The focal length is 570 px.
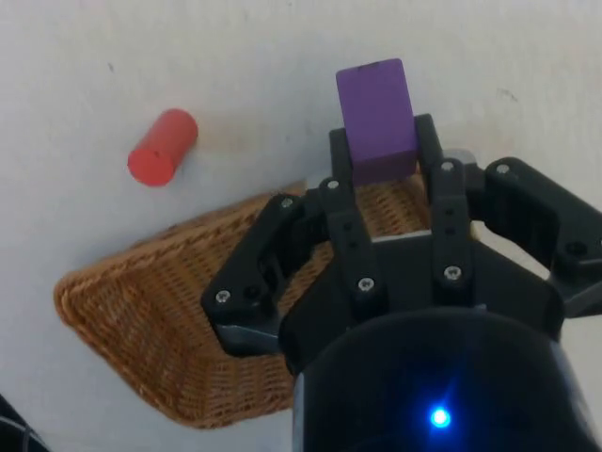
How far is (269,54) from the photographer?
0.368 m

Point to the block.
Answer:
(377, 121)

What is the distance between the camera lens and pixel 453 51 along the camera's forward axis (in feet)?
1.176

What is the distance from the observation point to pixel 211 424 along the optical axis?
496 millimetres

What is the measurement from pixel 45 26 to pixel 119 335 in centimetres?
23.2

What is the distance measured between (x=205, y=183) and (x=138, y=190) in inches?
2.09

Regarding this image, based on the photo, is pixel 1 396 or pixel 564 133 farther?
pixel 1 396

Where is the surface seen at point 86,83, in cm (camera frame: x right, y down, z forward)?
(-14.7, -10.3, 39.0)

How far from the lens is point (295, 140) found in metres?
0.402

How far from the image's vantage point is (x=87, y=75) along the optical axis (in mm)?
387

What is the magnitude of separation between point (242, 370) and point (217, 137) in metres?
0.217

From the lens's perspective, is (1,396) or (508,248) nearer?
(508,248)

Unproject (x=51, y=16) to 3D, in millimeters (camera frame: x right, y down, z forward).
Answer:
(-160, -139, 367)

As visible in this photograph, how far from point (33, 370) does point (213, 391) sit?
7.68 inches

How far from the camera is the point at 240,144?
1.335ft

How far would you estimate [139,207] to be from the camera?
445 mm

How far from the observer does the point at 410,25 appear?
0.352 m

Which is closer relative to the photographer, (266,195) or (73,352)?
(266,195)
